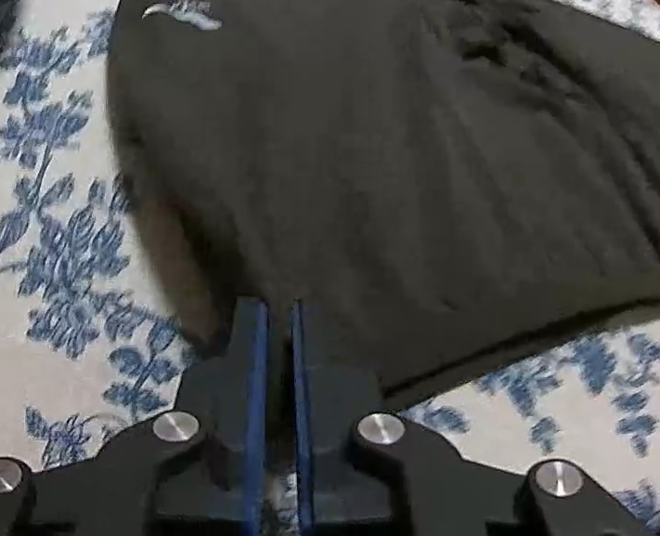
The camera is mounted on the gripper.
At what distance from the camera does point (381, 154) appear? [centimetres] About 19.4 cm.
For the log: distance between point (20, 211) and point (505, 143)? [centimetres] About 17.9 cm.
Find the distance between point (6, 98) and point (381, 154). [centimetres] About 14.2 cm.
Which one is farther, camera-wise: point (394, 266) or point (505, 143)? Point (505, 143).
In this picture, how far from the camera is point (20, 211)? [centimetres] About 15.5 cm.
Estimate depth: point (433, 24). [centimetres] About 26.2 cm.
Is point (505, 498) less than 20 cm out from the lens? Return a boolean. True
